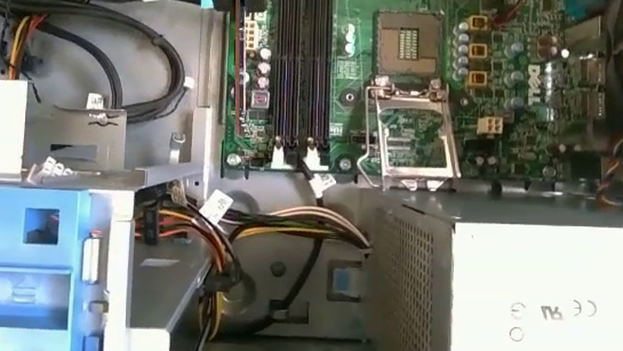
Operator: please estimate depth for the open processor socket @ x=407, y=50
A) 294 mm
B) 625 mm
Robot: A
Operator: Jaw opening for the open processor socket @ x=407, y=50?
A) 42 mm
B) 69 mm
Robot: A
